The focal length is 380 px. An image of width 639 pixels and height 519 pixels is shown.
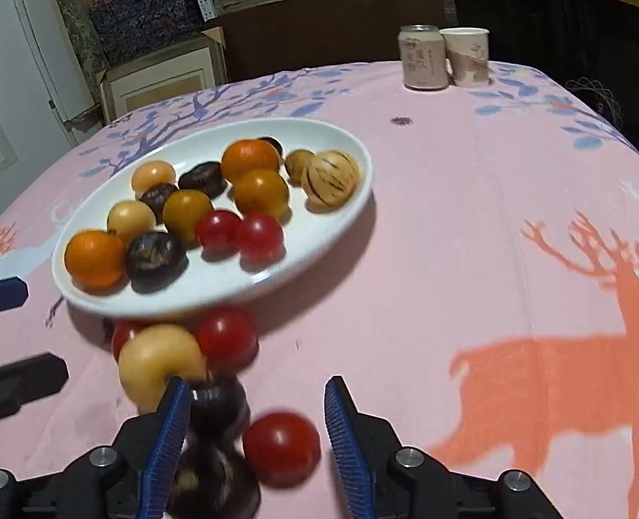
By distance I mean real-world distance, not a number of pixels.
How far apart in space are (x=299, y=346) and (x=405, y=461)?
0.119 meters

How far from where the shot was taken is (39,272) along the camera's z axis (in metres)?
0.287

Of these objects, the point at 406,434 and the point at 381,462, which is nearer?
the point at 381,462

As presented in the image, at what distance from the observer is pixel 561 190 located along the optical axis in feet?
0.834

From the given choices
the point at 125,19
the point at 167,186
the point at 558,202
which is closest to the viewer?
the point at 558,202

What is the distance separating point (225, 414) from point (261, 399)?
0.027 m

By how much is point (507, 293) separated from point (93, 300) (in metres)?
0.257

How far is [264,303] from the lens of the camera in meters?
0.216

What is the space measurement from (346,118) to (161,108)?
17.09 inches

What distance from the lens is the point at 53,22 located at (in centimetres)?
110.0

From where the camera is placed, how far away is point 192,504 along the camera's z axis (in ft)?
0.363

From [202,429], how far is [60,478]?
0.087m

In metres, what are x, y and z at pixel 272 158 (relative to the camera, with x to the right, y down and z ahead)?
(-0.035, -0.079, 0.282)

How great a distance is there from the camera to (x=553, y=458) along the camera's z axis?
0.120m

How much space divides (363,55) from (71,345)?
4.331 feet

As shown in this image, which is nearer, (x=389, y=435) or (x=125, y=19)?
(x=389, y=435)

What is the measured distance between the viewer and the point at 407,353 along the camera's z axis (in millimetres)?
175

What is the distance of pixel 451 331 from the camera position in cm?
18.1

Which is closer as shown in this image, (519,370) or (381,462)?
(381,462)

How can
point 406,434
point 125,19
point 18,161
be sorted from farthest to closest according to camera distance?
point 125,19, point 18,161, point 406,434

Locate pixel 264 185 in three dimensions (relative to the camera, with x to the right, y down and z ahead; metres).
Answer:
(-0.035, -0.049, 0.245)

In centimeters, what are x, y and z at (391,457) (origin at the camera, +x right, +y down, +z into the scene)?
(1.8, 4.4, 7.6)

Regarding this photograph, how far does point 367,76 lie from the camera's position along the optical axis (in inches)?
21.72
